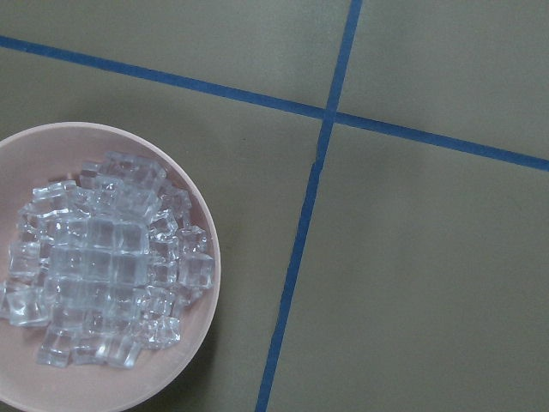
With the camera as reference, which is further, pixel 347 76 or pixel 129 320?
pixel 347 76

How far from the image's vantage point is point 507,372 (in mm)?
362

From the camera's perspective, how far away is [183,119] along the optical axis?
0.37 meters

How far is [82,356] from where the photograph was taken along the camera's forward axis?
31.6 cm

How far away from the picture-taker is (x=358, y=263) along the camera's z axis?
36.5 centimetres

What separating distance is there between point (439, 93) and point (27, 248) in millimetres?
379

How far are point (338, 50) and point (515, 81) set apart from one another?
0.545 ft

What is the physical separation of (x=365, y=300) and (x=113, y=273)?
21.9cm

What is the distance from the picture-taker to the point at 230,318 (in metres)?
0.36

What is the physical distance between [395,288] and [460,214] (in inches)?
3.57

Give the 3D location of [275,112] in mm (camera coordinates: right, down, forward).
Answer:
(0, -85, 367)

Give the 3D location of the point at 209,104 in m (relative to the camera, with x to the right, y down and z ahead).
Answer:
(-0.061, -0.093, 0.368)

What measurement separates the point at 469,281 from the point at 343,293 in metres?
0.12

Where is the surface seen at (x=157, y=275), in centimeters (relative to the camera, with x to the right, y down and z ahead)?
(-9.4, 5.6, 31.5)

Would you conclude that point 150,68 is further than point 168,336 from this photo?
Yes

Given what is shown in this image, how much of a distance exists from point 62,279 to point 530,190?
1.352 ft

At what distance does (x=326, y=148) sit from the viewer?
36.7cm

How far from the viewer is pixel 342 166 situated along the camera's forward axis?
367 millimetres

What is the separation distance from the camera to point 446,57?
367 millimetres

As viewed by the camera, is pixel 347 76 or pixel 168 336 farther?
pixel 347 76

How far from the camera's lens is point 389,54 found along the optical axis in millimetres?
367
